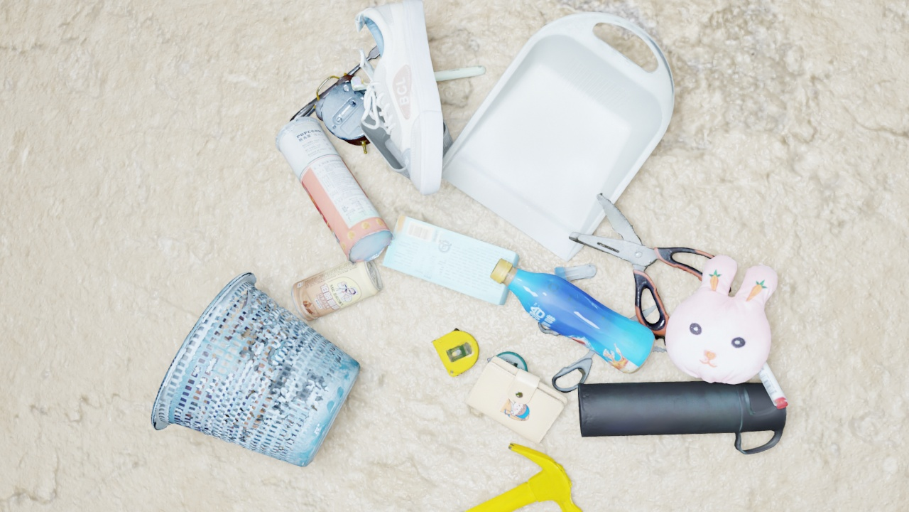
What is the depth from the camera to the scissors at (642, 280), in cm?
84.1
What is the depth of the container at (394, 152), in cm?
87.7
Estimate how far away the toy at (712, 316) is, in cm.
80.3
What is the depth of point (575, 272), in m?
0.865
